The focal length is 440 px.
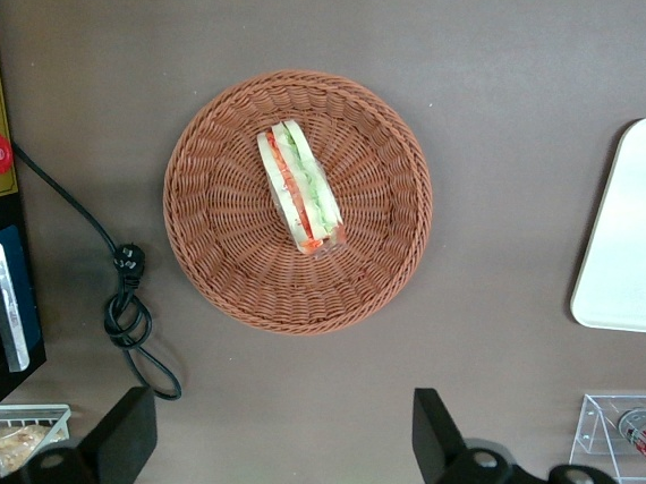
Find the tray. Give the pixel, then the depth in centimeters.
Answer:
[639, 236], 54.4 centimeters

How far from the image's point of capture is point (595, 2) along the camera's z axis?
18.82 inches

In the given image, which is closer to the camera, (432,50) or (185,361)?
(432,50)

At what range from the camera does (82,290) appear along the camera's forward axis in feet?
1.85

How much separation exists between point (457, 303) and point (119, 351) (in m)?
0.46

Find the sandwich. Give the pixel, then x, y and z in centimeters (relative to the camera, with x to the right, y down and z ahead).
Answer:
(300, 189), at (-2.2, -5.1, 43.2)

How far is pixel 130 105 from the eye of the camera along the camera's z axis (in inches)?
19.79

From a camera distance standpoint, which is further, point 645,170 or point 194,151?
point 645,170

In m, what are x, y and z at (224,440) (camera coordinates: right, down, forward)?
(-0.143, 0.290, 0.632)

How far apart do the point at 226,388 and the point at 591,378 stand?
20.06 inches

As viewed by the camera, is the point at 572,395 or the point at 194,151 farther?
the point at 572,395

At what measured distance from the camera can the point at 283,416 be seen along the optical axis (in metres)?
0.62

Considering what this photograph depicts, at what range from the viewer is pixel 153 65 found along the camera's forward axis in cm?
49.2

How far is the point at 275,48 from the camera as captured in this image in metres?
0.49

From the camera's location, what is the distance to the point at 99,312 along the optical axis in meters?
0.57

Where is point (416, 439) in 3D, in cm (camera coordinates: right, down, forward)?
(3.0, 6.4, 14.0)

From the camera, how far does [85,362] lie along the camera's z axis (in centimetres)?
59.4

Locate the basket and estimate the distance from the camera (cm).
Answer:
(217, 260), 52.9 cm

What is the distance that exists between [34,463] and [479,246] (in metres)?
0.53

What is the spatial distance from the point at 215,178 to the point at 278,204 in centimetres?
10.5
